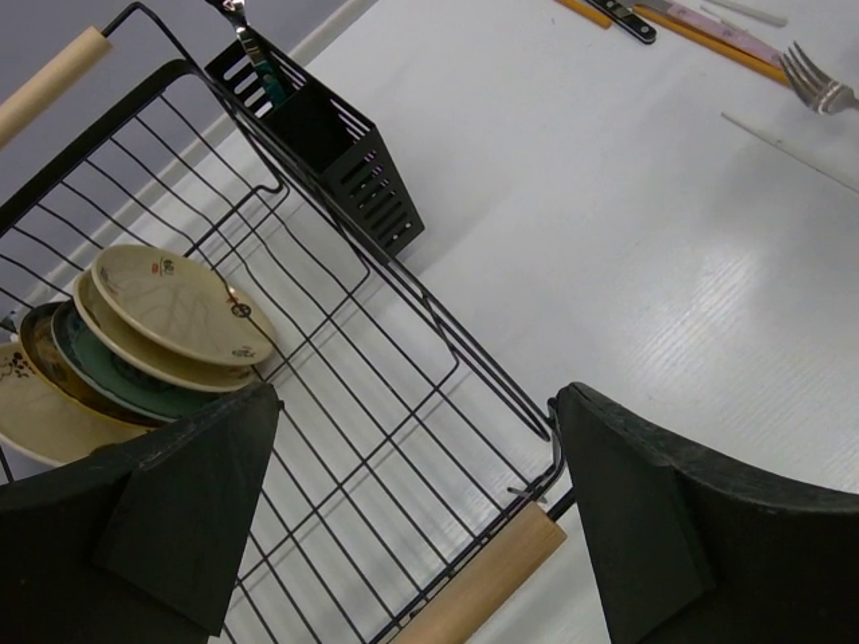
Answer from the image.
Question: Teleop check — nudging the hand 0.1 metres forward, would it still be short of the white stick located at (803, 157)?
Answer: Yes.

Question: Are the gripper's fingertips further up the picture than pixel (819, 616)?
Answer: Yes.

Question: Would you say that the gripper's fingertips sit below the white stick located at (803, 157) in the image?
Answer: Yes.

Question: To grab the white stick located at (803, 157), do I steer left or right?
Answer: Pretty sure it's right.

